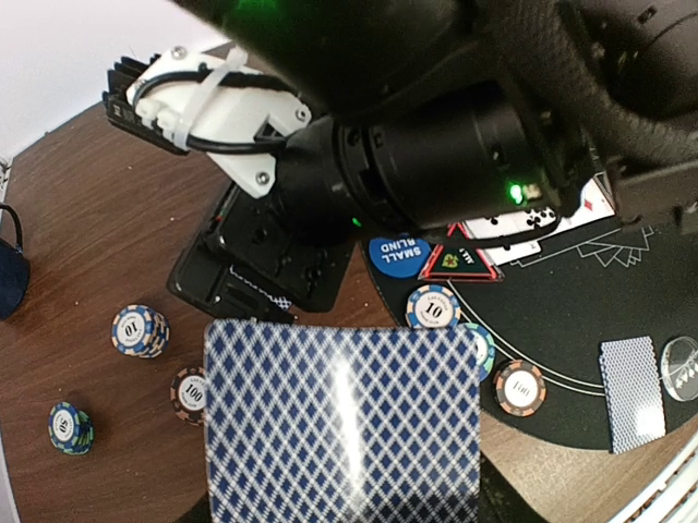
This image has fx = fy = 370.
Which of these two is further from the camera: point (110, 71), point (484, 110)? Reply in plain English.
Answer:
Point (110, 71).
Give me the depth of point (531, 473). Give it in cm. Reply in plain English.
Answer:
Approximately 22.3 cm.
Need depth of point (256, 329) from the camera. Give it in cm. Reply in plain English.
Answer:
Point (256, 329) sits about 7.3 cm away.
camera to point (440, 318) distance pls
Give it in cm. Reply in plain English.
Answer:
Roughly 26.3 cm.
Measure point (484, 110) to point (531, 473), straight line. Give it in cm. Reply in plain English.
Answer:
Around 25.3 cm, point to point.
